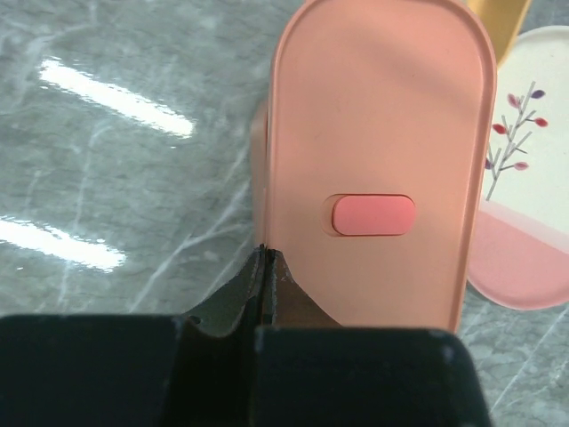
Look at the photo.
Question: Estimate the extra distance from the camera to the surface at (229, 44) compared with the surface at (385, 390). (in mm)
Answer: About 164 millimeters.

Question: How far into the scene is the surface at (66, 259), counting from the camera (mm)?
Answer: About 183 millimeters.

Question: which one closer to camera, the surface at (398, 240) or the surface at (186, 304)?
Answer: The surface at (398, 240).

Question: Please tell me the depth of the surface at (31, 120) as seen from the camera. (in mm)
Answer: About 171 millimeters.

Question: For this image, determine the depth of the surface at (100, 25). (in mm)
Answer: About 174 millimeters.

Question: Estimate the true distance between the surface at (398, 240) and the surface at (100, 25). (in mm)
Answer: About 183 millimeters.

